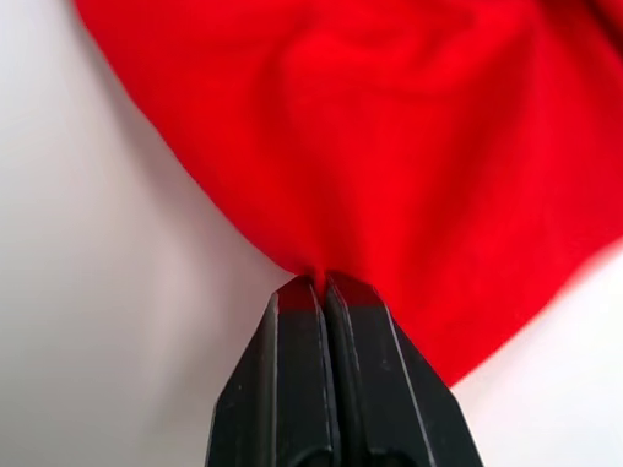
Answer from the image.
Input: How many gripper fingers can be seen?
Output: Two gripper fingers can be seen.
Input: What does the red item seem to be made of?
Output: Soft fabric
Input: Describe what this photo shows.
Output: A bright red cloth lies on a plain white surface. At the bottom, a pair of dark gripper fingers is closed together at the edge of the cloth, seeming to pinch it. The picture is somewhat blurry.
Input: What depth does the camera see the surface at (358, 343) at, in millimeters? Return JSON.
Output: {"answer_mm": 68}
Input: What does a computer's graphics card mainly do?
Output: It produces the images that are shown on the screen.
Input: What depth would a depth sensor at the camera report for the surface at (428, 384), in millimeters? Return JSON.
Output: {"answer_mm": 64}
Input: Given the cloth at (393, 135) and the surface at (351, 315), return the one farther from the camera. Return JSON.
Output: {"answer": "cloth at (393, 135)"}
